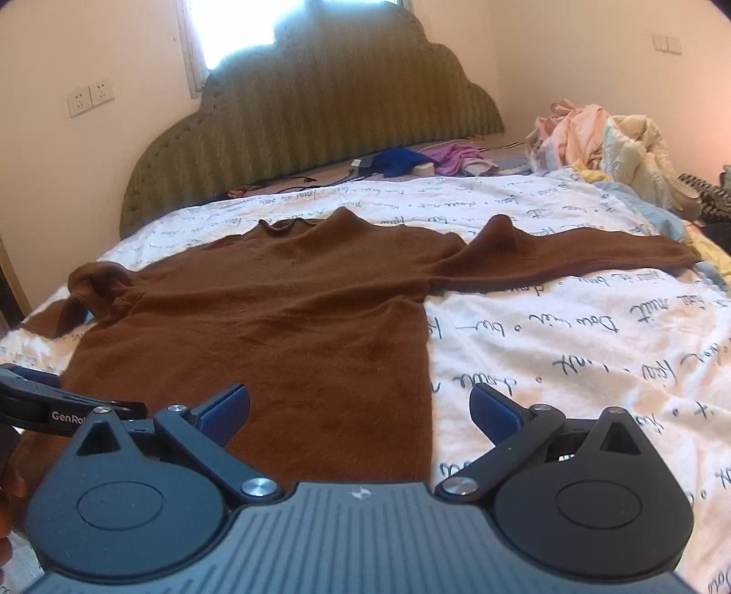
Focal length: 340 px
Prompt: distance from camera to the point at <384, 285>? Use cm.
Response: About 32.6 cm.

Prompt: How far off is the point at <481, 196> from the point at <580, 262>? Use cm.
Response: About 26.4 cm.

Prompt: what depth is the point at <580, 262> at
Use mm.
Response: About 303 mm.

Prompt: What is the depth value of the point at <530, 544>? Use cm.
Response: About 3.9 cm.

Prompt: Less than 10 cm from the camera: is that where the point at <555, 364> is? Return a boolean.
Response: False

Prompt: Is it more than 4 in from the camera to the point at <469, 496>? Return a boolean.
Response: False

